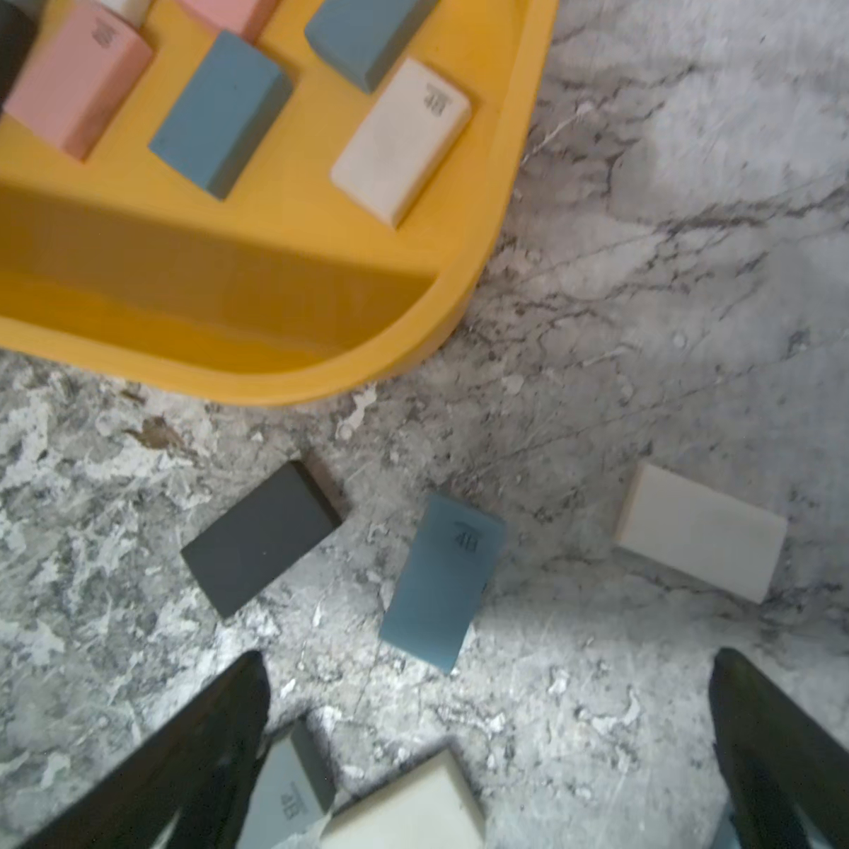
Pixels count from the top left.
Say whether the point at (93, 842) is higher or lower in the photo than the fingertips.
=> In the photo, the point at (93, 842) appears lower than the fingertips.
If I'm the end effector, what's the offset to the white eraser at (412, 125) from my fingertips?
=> Go 2.7 centimetres left, 9.6 centimetres up and 11.0 centimetres forward.
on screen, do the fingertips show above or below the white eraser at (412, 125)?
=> In the picture, the fingertips are below the white eraser at (412, 125).
